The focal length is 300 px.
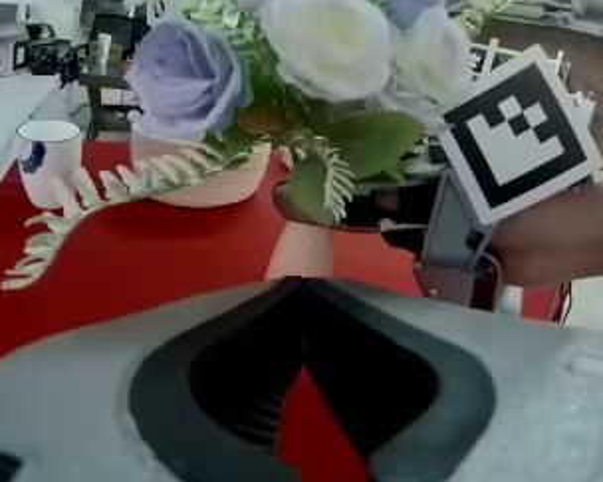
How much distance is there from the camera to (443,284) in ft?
0.596

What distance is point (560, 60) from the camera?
8.729ft

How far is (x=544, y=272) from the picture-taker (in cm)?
14.9

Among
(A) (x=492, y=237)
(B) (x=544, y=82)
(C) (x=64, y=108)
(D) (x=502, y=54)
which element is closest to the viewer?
(B) (x=544, y=82)

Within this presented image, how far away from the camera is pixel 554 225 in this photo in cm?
13.0

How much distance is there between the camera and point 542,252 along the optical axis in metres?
0.144

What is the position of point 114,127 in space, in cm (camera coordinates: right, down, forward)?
(-124.2, -66.1, 168.1)

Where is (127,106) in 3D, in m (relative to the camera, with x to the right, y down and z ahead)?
(-1.348, -0.944, 1.935)

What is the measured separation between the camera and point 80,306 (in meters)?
0.243

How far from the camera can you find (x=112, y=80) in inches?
52.10

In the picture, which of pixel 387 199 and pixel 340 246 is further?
pixel 340 246

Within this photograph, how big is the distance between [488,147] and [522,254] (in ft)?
0.238

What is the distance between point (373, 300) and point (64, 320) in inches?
10.28

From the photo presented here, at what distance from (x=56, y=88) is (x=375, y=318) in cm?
180.7

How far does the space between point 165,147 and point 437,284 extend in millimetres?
336

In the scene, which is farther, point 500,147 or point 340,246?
point 340,246

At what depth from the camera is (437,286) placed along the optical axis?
7.29 inches

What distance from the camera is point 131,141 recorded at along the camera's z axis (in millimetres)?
363

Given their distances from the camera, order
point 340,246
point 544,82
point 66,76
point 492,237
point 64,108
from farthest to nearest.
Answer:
1. point 64,108
2. point 66,76
3. point 340,246
4. point 492,237
5. point 544,82

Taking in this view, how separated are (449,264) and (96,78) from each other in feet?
6.026

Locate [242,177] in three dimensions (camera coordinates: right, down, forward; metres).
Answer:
(-0.085, -0.089, 0.424)

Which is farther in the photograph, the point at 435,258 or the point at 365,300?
the point at 435,258

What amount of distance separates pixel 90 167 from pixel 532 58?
1.752ft
